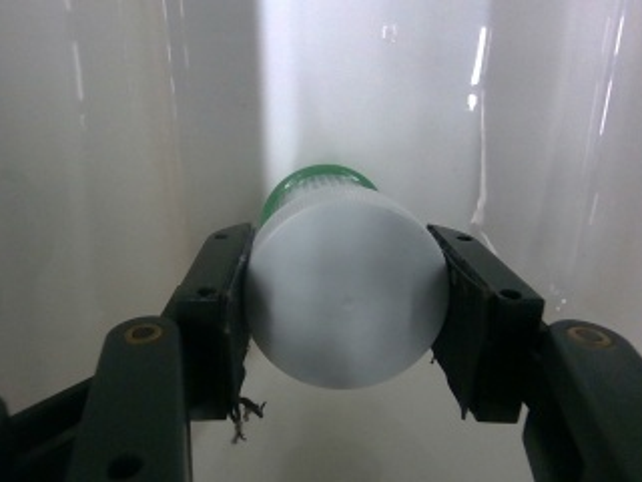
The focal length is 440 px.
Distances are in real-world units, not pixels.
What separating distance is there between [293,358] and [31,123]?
0.133m

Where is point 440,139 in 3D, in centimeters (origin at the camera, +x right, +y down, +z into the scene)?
(4.3, -3.7, 16.0)

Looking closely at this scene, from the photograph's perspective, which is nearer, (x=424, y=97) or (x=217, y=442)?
(x=424, y=97)

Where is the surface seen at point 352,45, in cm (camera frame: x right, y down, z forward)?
(1.0, -6.6, 14.8)

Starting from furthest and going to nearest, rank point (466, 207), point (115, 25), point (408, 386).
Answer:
point (408, 386), point (466, 207), point (115, 25)

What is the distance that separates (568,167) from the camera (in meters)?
0.167

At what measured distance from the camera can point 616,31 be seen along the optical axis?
152 millimetres

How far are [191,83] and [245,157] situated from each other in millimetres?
31

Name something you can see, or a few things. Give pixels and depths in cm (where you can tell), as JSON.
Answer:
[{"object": "green cap", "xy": [319, 169]}, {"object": "white bottle", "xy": [342, 302], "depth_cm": 8.6}]

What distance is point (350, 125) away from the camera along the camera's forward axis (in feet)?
0.514

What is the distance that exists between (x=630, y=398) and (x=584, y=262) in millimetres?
138

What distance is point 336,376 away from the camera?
0.289 ft

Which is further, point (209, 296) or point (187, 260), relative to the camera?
point (187, 260)

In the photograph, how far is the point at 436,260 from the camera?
84mm

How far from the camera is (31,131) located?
15.0 cm

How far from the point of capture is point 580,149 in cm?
16.5

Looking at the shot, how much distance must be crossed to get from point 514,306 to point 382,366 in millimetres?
29

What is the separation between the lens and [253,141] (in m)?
0.157
